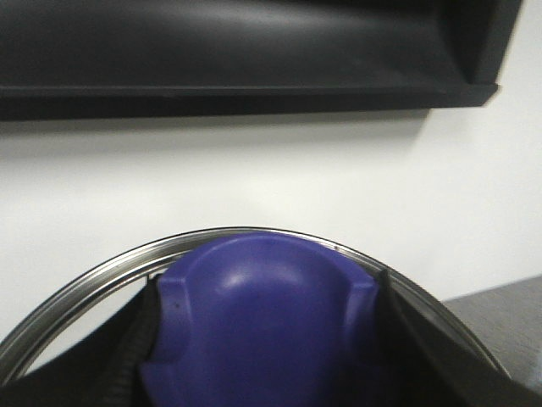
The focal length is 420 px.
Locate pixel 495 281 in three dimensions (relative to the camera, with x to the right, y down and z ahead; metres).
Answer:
(0.358, 0.152, 0.672)

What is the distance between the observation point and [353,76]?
0.366 meters

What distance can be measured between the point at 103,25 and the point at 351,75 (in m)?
0.201

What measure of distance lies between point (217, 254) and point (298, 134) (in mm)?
322

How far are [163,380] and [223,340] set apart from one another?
0.068 feet

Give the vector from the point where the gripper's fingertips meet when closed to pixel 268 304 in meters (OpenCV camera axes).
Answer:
(-0.001, -0.001, -0.002)

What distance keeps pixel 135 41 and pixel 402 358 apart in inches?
10.86

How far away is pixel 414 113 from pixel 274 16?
0.714ft

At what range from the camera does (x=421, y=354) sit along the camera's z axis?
85 mm

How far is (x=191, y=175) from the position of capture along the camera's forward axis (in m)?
0.392

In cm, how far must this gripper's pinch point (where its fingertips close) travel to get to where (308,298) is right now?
1.1

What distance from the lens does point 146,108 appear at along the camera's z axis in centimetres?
29.0

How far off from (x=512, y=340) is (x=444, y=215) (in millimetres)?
185

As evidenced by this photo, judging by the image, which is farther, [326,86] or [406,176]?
[406,176]

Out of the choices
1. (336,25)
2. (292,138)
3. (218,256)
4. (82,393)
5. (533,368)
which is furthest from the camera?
(533,368)

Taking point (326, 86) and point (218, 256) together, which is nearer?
point (218, 256)

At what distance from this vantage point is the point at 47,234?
0.355 metres

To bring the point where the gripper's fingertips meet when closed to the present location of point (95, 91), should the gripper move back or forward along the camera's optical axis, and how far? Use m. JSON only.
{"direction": "forward", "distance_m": 0.153}

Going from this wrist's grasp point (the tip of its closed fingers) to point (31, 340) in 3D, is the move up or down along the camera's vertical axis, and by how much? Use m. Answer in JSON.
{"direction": "down", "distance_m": 0.020}

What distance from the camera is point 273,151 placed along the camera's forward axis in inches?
16.60

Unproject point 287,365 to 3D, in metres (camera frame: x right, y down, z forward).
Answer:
(0.004, 0.046, 0.107)

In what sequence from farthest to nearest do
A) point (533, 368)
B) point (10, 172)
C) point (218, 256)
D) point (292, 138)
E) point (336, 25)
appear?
1. point (533, 368)
2. point (292, 138)
3. point (336, 25)
4. point (10, 172)
5. point (218, 256)

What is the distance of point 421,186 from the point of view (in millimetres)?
526

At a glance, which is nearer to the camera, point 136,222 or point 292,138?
point 136,222

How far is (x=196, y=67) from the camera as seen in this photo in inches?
12.21

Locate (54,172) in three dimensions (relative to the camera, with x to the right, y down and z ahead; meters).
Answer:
(-0.175, -0.011, 0.341)

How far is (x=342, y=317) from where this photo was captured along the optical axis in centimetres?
10.8
